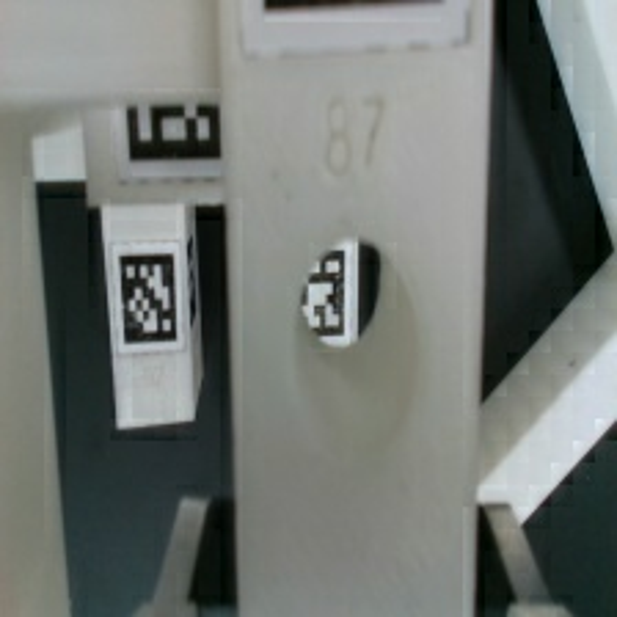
| the surface at [491, 61] camera distance | 19 centimetres |
| depth to the surface at [532, 466] | 19 centimetres |
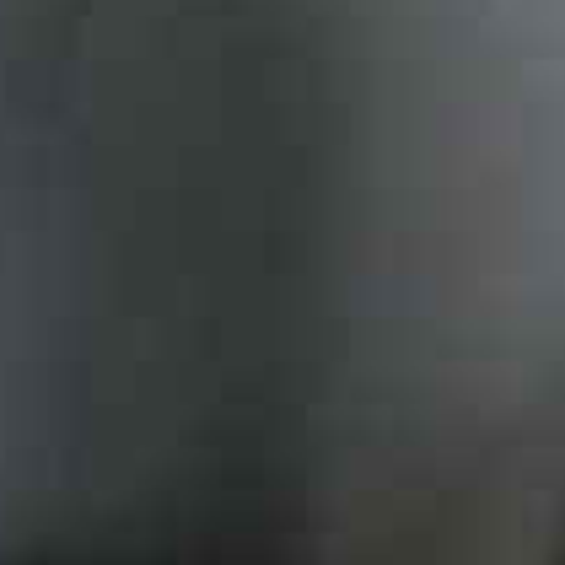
| the surface at [61, 217] camera distance | 15 centimetres |
| depth to the surface at [486, 556] | 17 centimetres |
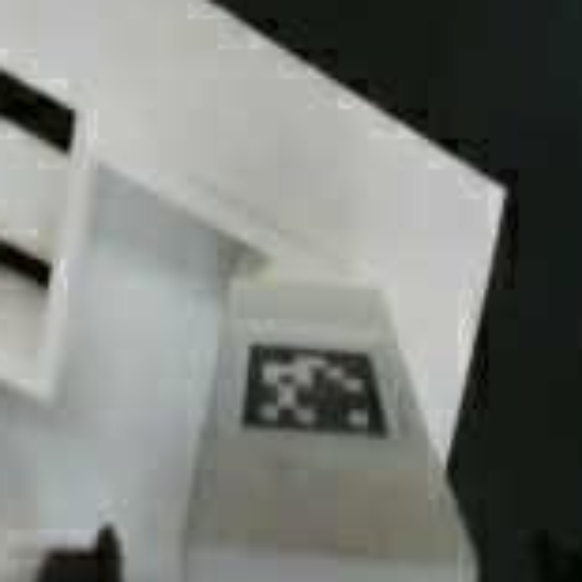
| the surface at [257, 140] camera distance | 13 centimetres |
| depth to the surface at [279, 54] | 13 centimetres |
